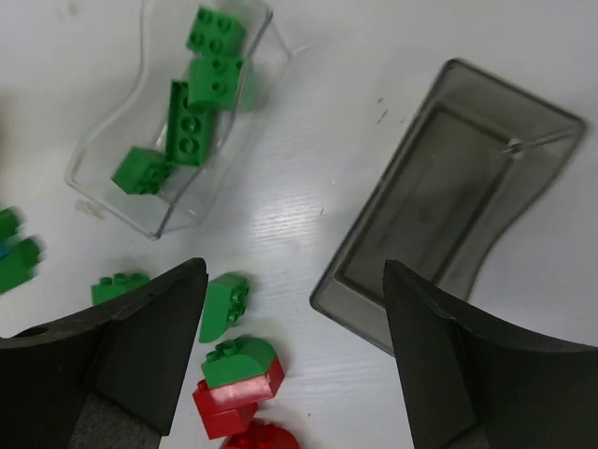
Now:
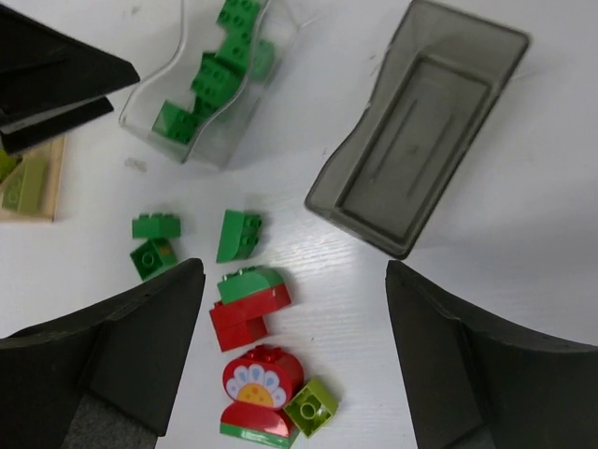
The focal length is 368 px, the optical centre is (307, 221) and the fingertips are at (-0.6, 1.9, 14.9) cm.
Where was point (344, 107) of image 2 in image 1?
[347, 158]
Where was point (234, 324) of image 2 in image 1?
[222, 411]
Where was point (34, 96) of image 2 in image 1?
out of view
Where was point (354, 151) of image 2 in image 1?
[359, 216]
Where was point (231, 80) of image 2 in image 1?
[211, 123]
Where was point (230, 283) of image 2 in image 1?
[216, 365]
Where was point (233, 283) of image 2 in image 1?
[219, 365]
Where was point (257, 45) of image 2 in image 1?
[245, 82]
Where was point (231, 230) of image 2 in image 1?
[216, 307]
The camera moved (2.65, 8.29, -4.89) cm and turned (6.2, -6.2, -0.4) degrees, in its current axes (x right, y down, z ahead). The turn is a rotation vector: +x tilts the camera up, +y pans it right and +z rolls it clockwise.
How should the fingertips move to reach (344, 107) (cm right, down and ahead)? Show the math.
Match in image 1: (347, 158)
Lens distortion: small
Corrected for the turn = (347, 158) rotated by (-6.2, 6.2, 0.4) degrees = (388, 198)
Disparity in y = 198 - 107 = 91 px
Pixels from centre = 198 - 221 = -23 px
Depth = (focal length * move down - pixels from centre * move ahead) / disparity = (368 * 8.29 - (-23) * (-4.89)) / 91 = (3050.72 - 112.47) / 91 = 2938.25 / 91 = 32.3 cm
Right of the camera = (x - centre x) * depth / focal length = (344 - 307) * 32.3 / 368 = 3.2 cm
Down from the camera = (y - centre y) * depth / focal length = (107 - 221) * 32.3 / 368 = -10.0 cm
From the fingertips = (right, down, depth) - fingertips = (3.2, -10.0, 32.3) - (-0.6, 1.9, 14.9) = (3.8, -11.9, 17.4) cm
Between the fingers? no
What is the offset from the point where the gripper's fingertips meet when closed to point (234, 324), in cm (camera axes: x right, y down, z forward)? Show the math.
Match in image 1: (222, 411)
Lens distortion: small
Corrected for the turn = (222, 411) rotated by (-6.2, 6.2, 0.4) degrees = (258, 460)
Disparity in y = 460 - 324 = 136 px
Pixels from centre = 460 - 221 = 239 px
Depth = (focal length * move down - pixels from centre * move ahead) / disparity = (368 * 8.29 - 239 * (-4.89)) / 136 = (3050.72 - (-1168.71)) / 136 = 4219.43 / 136 = 31.0 cm
Right of the camera = (x - centre x) * depth / focal length = (234 - 307) * 31.0 / 368 = -6.1 cm
Down from the camera = (y - centre y) * depth / focal length = (324 - 221) * 31.0 / 368 = 8.7 cm
From the fingertips = (right, down, depth) - fingertips = (-6.1, 8.7, 31.0) - (-0.6, 1.9, 14.9) = (-5.5, 6.8, 16.1) cm
Between the fingers? no
